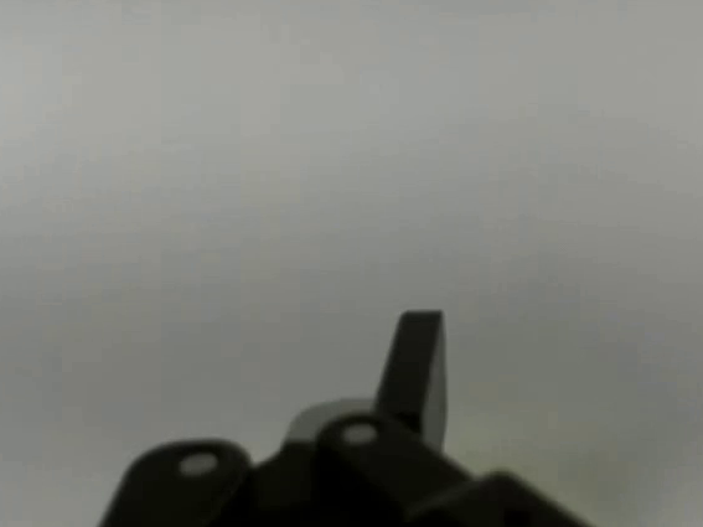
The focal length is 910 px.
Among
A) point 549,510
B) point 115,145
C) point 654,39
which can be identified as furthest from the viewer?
point 115,145

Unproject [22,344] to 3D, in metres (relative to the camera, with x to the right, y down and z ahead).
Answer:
(-0.104, 0.026, 0.323)

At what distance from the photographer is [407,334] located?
0.147 meters

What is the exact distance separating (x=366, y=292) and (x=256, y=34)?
0.293ft

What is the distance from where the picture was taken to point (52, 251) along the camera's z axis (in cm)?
31.3

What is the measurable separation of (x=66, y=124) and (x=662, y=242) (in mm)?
194

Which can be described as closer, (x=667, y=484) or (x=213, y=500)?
(x=213, y=500)

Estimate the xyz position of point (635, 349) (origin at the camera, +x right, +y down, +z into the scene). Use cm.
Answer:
(9.8, 3.0, 30.5)

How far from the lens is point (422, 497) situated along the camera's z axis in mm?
100

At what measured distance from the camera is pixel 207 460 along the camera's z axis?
11.3 centimetres

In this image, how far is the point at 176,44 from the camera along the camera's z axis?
0.293 metres

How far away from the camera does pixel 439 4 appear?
282mm

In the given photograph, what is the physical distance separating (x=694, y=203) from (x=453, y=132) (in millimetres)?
85

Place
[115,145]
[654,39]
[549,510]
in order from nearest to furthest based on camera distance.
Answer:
1. [549,510]
2. [654,39]
3. [115,145]

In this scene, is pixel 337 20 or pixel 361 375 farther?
pixel 361 375

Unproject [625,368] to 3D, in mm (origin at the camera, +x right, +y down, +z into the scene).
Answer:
(95, 37, 308)

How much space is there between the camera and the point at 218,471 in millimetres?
111

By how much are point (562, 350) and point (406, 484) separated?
0.212 metres

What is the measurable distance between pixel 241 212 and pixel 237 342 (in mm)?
44

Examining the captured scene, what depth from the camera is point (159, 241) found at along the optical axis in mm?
310

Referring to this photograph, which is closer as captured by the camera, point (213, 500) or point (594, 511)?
point (213, 500)

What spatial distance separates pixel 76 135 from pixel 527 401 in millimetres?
170

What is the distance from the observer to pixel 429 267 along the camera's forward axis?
30.4 centimetres
